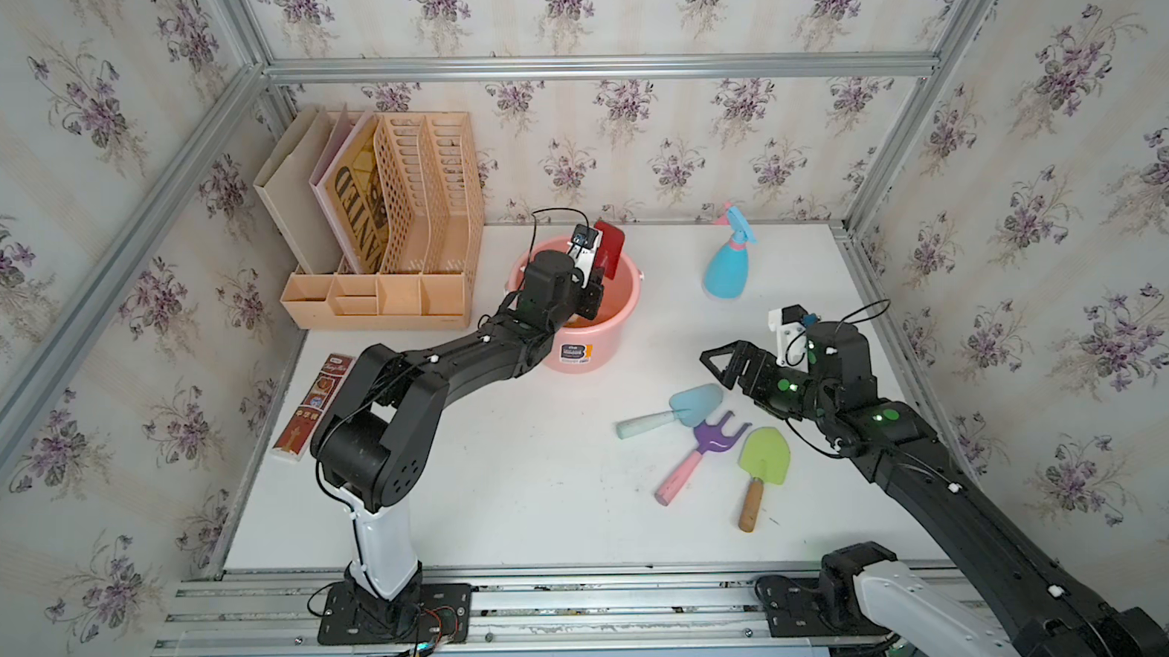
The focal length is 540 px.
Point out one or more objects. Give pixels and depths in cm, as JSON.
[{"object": "green shovel wooden handle", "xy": [764, 452], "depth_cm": 88.9}, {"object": "blue pink spray bottle", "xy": [726, 278], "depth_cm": 110.0}, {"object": "purple rake pink handle", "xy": [707, 437], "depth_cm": 91.0}, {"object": "pink yellow magazine", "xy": [348, 181], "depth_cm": 94.3}]
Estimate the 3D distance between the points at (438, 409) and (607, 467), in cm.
46.4
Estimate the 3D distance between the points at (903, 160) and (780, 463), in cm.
67.9
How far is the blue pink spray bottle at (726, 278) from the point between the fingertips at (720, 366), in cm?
32.9
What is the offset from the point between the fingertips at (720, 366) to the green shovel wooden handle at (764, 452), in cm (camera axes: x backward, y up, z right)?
-7.8, -15.5, 9.2
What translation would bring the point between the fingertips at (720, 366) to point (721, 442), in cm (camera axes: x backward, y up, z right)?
-7.9, -13.8, 2.2
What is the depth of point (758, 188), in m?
1.212
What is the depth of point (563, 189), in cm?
120.8
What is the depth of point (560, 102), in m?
1.061
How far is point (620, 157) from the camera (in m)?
1.150
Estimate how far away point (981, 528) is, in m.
0.471
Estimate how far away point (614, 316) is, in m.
0.849
